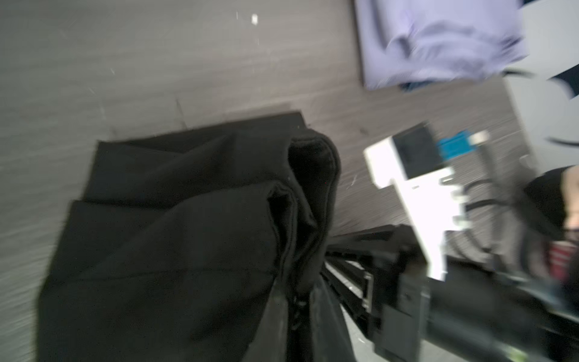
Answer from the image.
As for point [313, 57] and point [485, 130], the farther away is point [485, 130].
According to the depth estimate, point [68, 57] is 184 mm from the camera.
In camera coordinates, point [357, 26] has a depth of 273 mm.
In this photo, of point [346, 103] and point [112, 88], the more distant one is point [346, 103].
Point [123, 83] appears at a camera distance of 192 mm.
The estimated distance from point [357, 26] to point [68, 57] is 316 mm.
